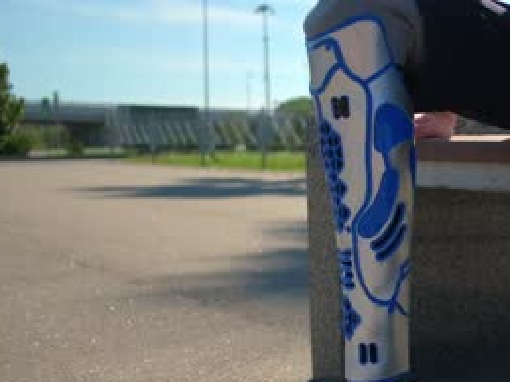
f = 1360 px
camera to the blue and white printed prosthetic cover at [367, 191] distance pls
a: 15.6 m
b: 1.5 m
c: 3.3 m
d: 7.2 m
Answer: b
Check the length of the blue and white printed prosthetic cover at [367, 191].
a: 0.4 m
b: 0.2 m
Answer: a
